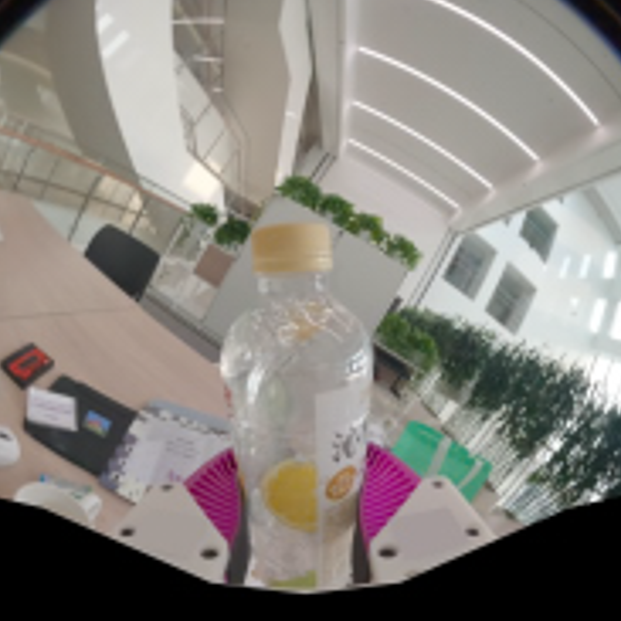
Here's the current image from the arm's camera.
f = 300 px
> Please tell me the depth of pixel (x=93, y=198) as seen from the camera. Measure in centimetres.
It's 311.1 cm away.
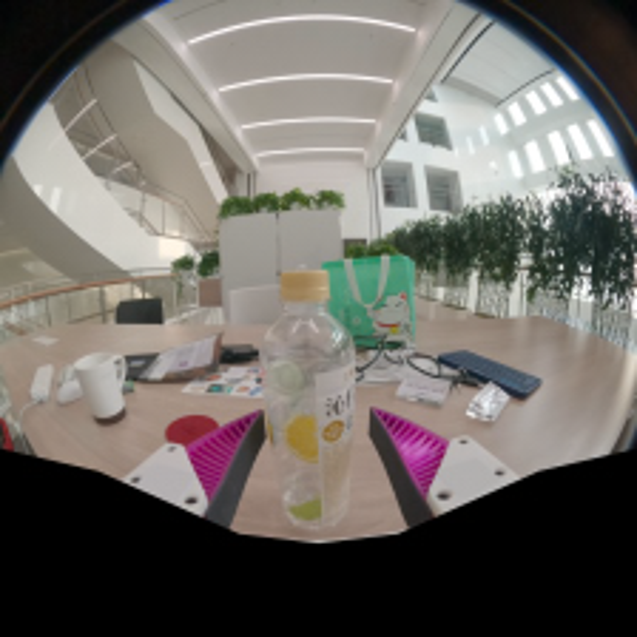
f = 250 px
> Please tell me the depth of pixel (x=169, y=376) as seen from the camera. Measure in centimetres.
It's 47.5 cm away.
